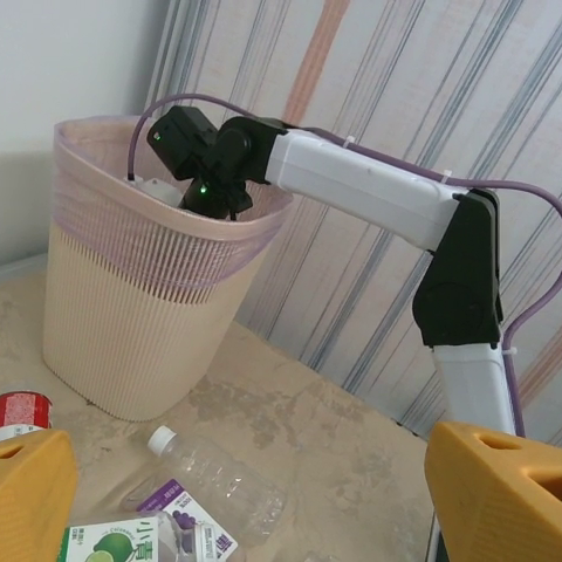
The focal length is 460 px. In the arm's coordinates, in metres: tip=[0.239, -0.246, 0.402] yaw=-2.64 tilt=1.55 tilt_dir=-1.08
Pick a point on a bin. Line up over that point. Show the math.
Bin: pixel (141, 315)
Going straight down, the gripper lands: below the image
Error right in the image ≈ -0.045 m
Error up in the image ≈ 0.342 m
Image right, in the arm's axes = (cos(yaw), sin(yaw)) = (cos(-2.64), sin(-2.64)) = (-0.877, -0.481)
Image up, in the arm's axes = (-sin(yaw), cos(yaw)) = (0.481, -0.877)
Move = error right × image right + error up × image up = -0.045 × (-0.877, -0.481) + 0.342 × (0.481, -0.877) = (0.204, -0.278) m
New position = tip + move = (0.239, -0.246) + (0.204, -0.278) = (0.443, -0.524) m
Length of the move = √(0.204² + (-0.278)²) = 0.345 m
Already lined up (within 0.02 m)? 0.345 ≥ 0.02, so no
